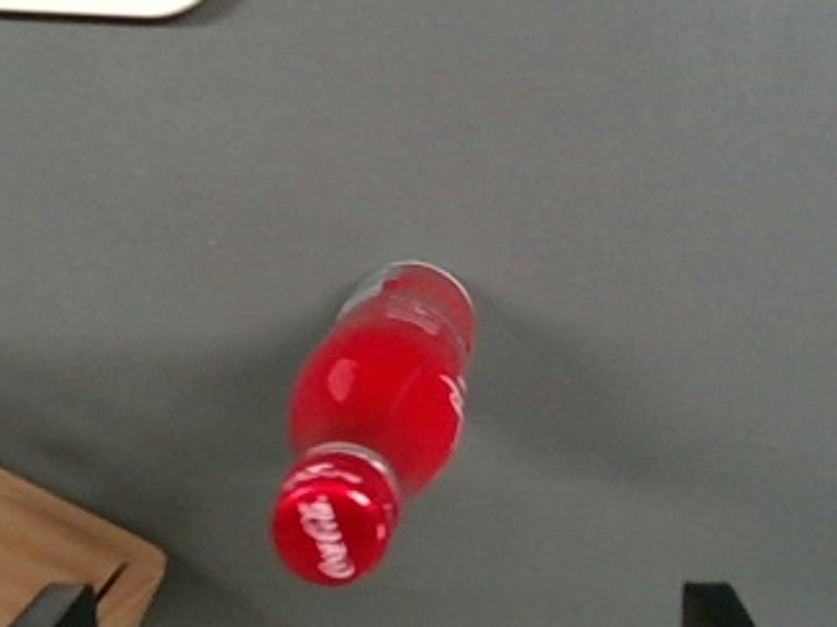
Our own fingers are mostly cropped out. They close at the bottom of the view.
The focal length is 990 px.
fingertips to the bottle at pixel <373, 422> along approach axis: 0.118 m.
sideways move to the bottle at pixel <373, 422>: Left: 0.009 m.
